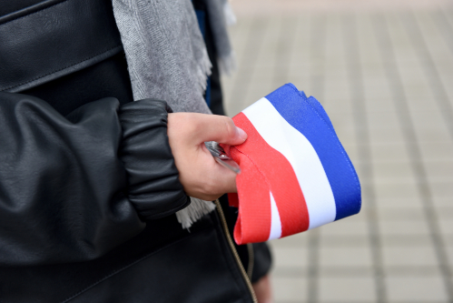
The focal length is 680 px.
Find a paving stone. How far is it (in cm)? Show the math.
Location: (416, 289)
Endpoints: (387, 287), (445, 291)
Size in the image = sqrt((445 - 387)^2 + (291 - 287)^2) = 58 px
Physical size: about 18.0 cm
Depth = focal length * physical size / size in the image = 680 * 18.0 / 58 = 211.0 cm
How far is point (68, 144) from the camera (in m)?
0.967
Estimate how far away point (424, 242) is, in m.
2.302
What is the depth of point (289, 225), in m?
1.004
